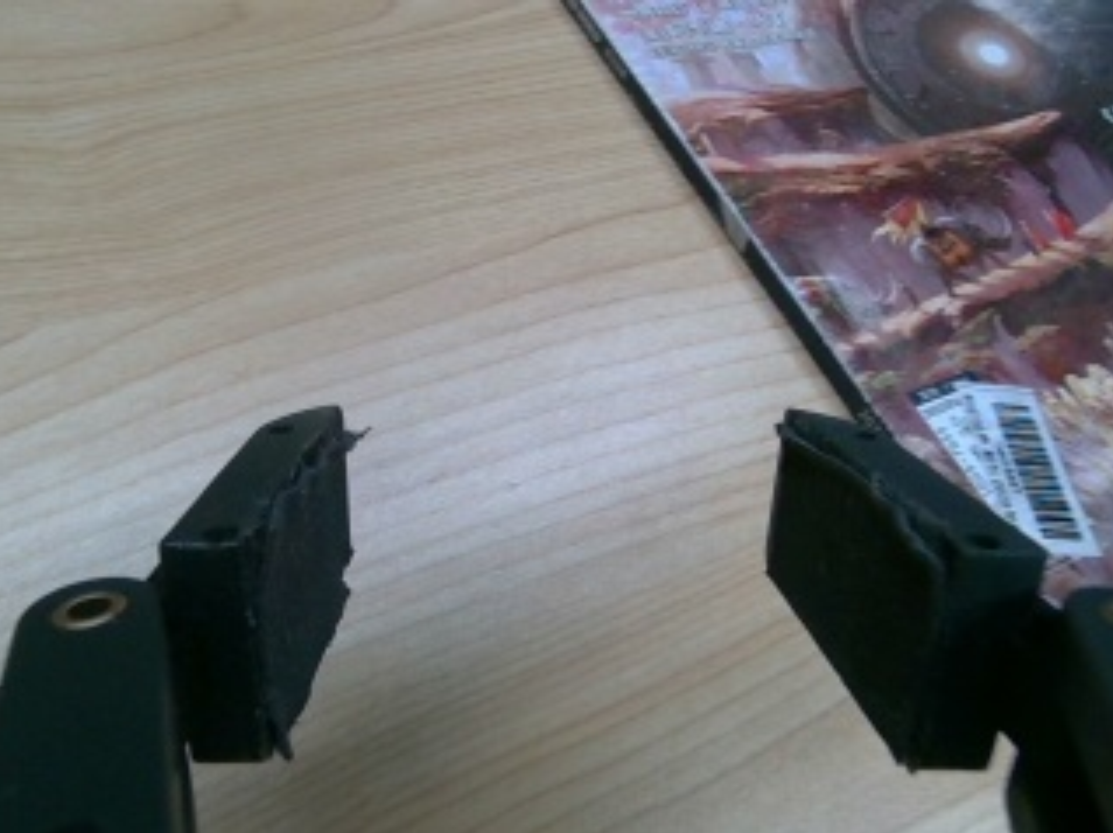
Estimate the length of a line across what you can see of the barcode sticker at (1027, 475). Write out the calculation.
Real size: about 4.3 cm
Edges: (962, 382), (1082, 554)
Size in pixels = sqrt((1082 - 962)^2 + (554 - 382)^2) = 210 px
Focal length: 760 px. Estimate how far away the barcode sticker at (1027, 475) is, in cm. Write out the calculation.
Depth = focal length * real size / size in pixels = 760 * 4.3 / 210 = 15.6 cm
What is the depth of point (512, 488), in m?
0.145
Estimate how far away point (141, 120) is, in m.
0.178
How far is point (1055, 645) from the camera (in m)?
0.063
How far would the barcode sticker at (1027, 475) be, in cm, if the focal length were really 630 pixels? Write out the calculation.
Depth = focal length * real size / size in pixels = 630 * 4.3 / 210 = 12.9 cm
